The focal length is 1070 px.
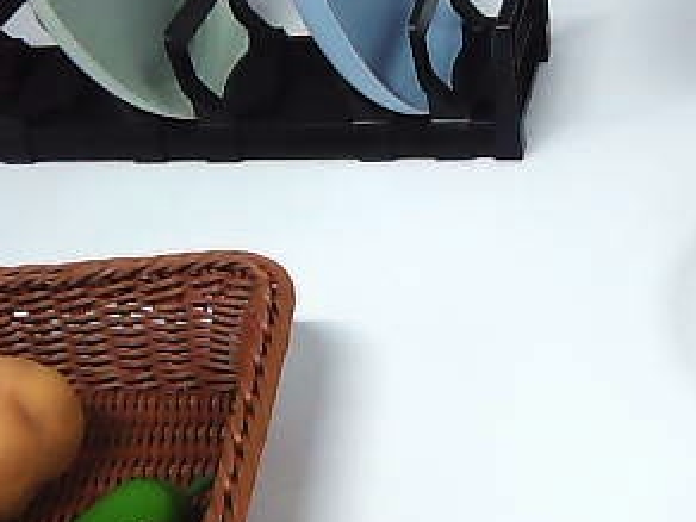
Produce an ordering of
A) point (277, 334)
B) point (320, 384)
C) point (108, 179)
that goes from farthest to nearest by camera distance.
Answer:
point (108, 179) > point (320, 384) > point (277, 334)

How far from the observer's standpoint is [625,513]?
39.7 cm

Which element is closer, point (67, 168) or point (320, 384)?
point (320, 384)

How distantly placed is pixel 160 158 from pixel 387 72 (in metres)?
0.15

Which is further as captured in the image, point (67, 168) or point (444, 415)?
point (67, 168)

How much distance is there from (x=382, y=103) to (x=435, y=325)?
14.0 centimetres

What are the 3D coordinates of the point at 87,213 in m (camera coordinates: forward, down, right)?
(0.628, -0.027, -0.149)

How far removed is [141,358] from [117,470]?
55mm

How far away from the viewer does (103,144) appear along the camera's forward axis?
0.66 metres

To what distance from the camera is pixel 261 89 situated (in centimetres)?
65.1

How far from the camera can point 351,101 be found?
2.040 ft

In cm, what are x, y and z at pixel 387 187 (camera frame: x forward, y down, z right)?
(59.4, -4.0, 2.2)

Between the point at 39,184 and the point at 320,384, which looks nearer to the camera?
the point at 320,384

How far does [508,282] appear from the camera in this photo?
51.4cm

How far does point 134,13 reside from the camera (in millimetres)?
641

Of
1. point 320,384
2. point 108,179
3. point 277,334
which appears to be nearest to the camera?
point 277,334

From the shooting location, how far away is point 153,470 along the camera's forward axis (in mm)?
436

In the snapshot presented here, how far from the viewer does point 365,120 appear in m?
0.61

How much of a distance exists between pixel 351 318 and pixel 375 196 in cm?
9.9

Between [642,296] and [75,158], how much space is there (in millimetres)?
360

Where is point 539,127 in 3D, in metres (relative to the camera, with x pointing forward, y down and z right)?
(0.614, -0.075, 0.108)

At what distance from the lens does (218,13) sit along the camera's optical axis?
0.69 m

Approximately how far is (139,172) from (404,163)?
160 millimetres
